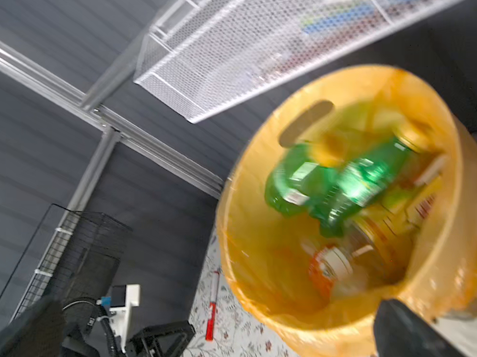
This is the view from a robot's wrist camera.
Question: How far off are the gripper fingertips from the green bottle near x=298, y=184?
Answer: about 280 millimeters

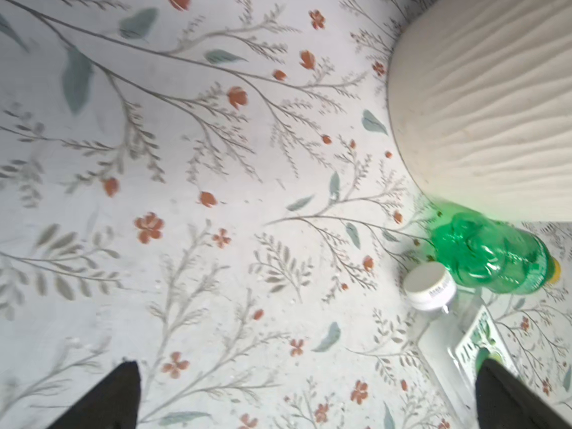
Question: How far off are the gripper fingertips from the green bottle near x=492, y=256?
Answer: about 249 millimeters

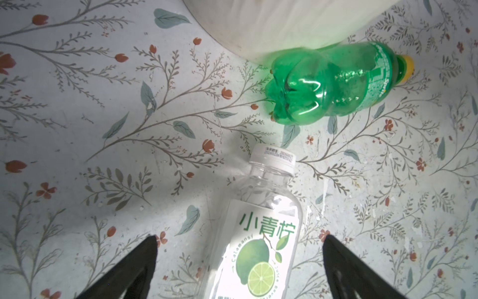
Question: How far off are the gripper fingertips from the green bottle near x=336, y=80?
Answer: about 135 millimeters

